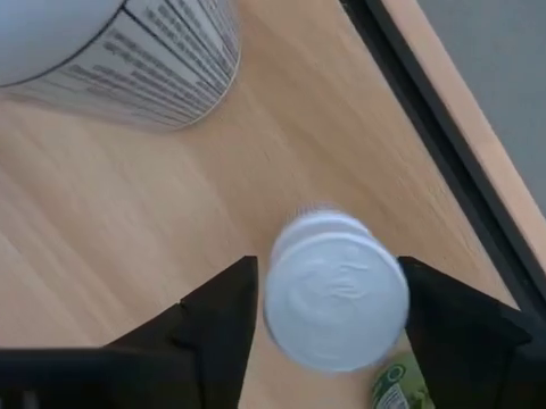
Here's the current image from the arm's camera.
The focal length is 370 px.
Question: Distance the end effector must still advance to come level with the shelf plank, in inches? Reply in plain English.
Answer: Along the gripper's pointing direction, the shelf plank lies ahead of the fingertips by 1.7 inches.

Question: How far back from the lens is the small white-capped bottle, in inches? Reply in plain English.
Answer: The small white-capped bottle sits 3.4 inches from the camera.

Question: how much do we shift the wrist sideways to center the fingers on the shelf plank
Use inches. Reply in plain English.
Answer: I need to move sideways to line up with the shelf plank, and the move is 3.5 inches to the left.

